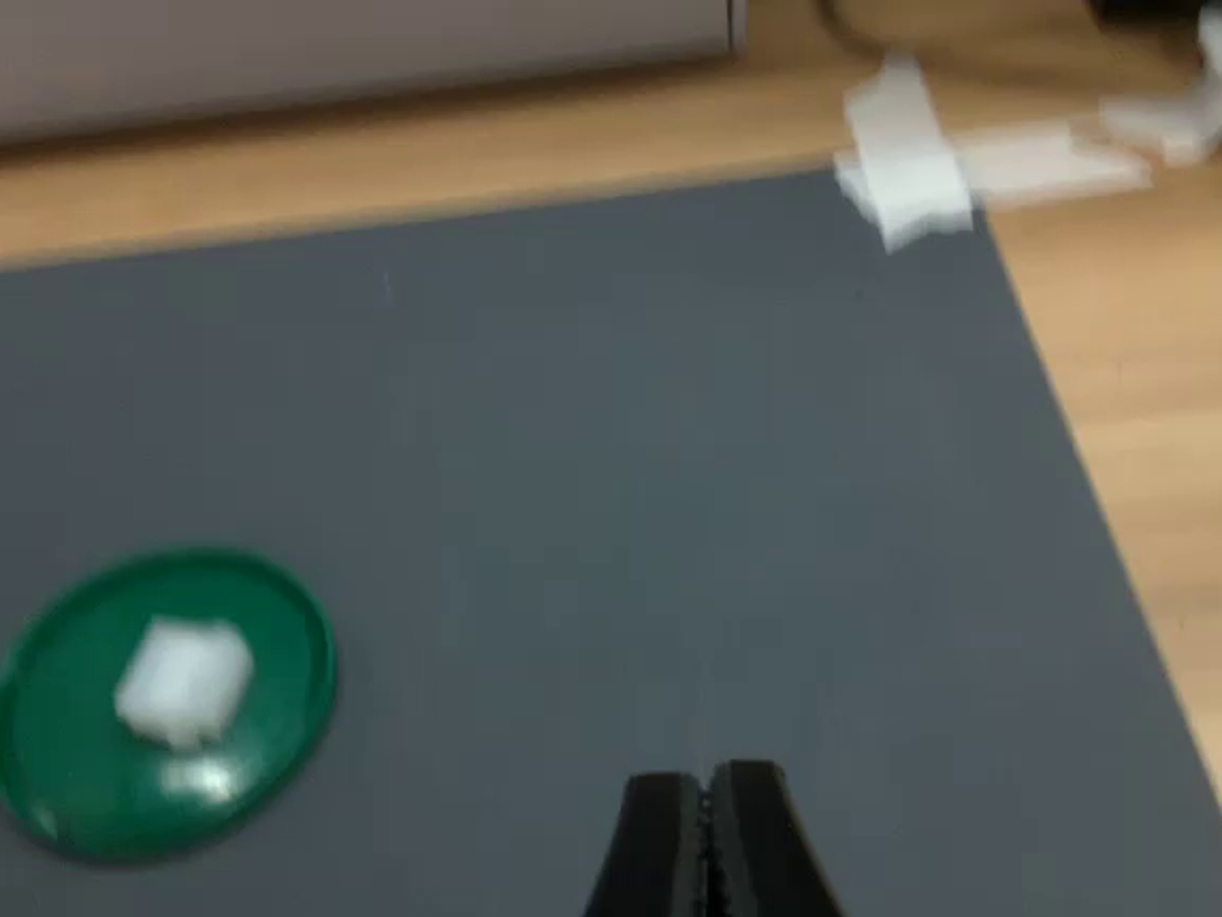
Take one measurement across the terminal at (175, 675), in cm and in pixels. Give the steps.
Real size: about 2.8 cm
Endpoints: (134, 655), (237, 706)
Apparent size = sqrt((237 - 134)^2 + (706 - 655)^2) = 115 px
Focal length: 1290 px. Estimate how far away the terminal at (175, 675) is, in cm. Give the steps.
Distance = focal length * real size / apparent size = 1290 * 2.8 / 115 = 31.4 cm
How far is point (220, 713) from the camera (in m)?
0.322
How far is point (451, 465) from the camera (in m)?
0.372
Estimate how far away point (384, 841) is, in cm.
30.7
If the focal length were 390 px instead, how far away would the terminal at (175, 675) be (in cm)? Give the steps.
Distance = focal length * real size / apparent size = 390 * 2.8 / 115 = 9.5 cm
